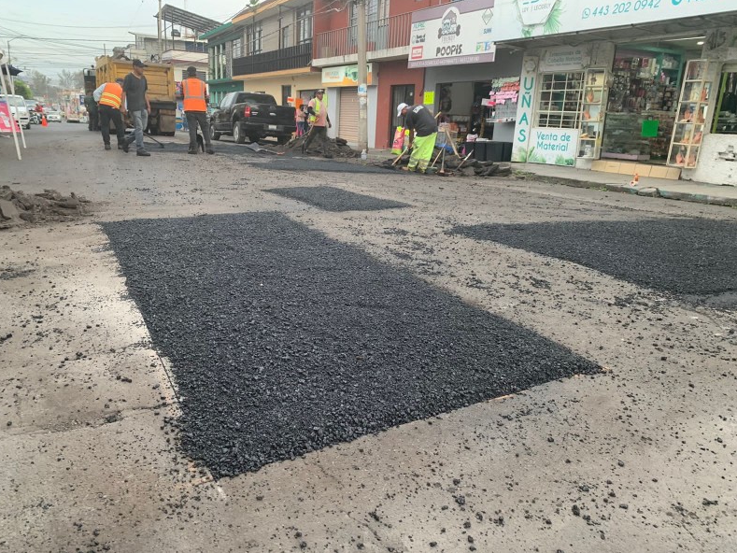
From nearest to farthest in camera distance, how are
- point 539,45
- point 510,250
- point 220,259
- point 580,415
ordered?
point 580,415 → point 220,259 → point 510,250 → point 539,45

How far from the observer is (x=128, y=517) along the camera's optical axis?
1.86m

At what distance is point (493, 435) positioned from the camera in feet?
7.95

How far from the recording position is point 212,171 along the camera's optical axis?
1086 cm

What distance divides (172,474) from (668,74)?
649 inches

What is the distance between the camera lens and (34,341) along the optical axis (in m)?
3.12

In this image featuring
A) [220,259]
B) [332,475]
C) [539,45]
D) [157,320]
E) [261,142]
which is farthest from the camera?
[261,142]

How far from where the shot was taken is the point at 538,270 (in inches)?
191

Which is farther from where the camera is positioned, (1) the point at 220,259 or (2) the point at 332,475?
(1) the point at 220,259

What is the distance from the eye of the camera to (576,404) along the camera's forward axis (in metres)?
2.71

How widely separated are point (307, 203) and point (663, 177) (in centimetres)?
937

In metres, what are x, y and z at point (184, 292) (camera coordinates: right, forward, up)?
(-1.26, 3.75, -0.11)

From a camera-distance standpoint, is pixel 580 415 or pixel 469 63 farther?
pixel 469 63

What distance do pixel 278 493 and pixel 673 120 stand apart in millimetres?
16223

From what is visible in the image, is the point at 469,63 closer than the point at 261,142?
Yes

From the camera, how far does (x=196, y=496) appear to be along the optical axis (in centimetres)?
197

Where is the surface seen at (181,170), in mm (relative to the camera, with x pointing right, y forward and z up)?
(-3660, 10705, 2077)

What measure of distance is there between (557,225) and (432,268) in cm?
259

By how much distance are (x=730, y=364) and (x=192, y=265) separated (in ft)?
12.3

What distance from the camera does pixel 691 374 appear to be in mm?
3068

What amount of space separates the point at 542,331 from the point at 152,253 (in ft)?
10.5

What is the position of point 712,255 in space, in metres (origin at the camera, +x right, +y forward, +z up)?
(3.35, 5.34, 0.20)

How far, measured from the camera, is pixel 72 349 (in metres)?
3.03
